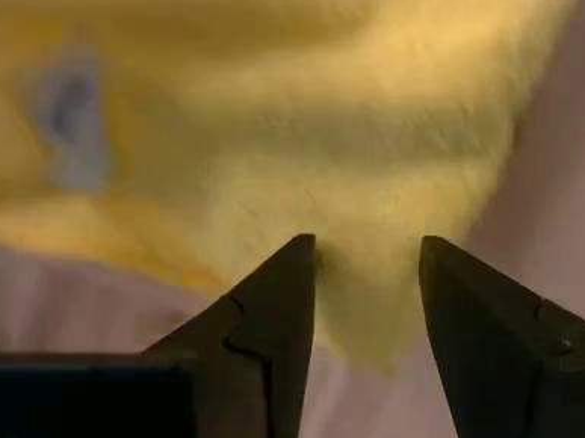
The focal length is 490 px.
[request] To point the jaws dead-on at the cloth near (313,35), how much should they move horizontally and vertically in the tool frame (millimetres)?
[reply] 15 millimetres left / 47 millimetres up
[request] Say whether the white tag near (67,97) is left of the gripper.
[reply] Yes
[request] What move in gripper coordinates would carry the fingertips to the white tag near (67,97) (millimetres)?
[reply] 75 millimetres left / 33 millimetres up / 22 millimetres forward
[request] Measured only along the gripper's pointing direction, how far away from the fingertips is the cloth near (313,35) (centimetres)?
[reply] ~2.3 centimetres
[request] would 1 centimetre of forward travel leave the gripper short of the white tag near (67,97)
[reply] Yes
